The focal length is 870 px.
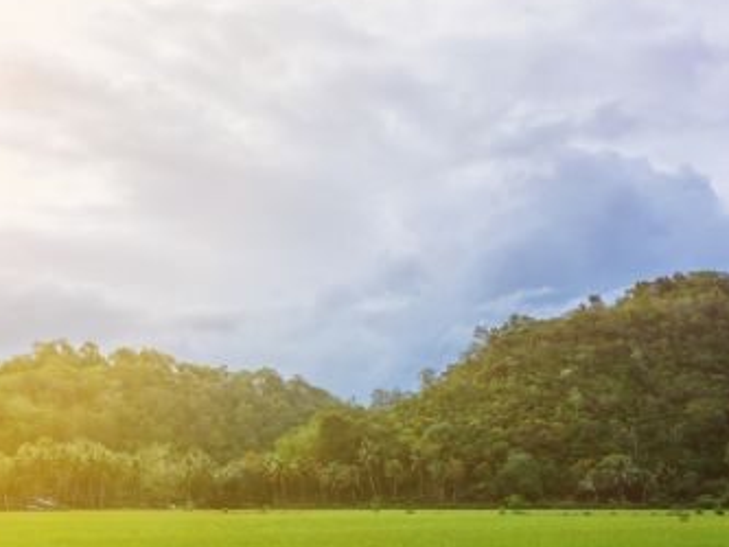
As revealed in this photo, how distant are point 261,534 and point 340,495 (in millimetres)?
44889

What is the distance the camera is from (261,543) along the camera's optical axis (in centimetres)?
2231

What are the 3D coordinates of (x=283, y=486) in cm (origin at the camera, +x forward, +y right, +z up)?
(7206, -690, -1842)

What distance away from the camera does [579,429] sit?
212 feet

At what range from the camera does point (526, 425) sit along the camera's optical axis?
65.9 m

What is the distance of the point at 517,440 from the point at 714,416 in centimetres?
1446

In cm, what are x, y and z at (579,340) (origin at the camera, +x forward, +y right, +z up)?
(7846, 1960, -641)

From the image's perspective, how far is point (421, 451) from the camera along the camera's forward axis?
67.1m

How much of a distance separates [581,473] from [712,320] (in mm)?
21785

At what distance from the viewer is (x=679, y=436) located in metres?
61.7

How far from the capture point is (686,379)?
67097 mm

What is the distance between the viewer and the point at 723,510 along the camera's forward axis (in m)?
44.9

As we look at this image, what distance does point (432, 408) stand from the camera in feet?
252

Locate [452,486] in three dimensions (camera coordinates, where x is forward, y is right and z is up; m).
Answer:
(66.43, 6.95, -17.04)

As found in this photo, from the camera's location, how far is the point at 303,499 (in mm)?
72073

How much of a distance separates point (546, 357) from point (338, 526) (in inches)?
1856
